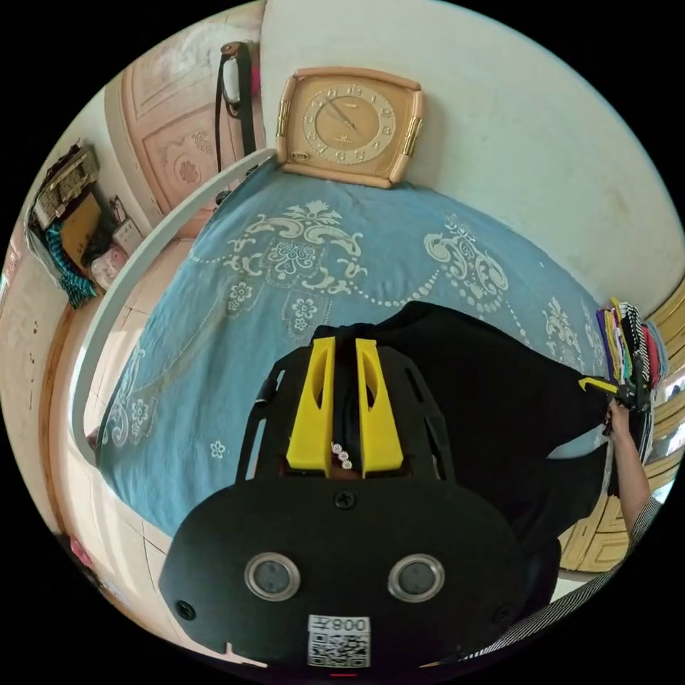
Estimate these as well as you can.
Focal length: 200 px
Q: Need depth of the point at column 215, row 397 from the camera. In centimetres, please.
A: 24.2 centimetres, roughly.
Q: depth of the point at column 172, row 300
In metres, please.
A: Somewhere near 0.283 metres.
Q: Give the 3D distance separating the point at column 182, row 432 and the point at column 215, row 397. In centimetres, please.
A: Looks like 7.6 centimetres.
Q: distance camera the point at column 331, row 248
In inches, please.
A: Close to 14.4 inches.
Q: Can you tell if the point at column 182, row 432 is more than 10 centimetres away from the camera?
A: yep
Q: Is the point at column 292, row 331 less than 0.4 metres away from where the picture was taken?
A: yep
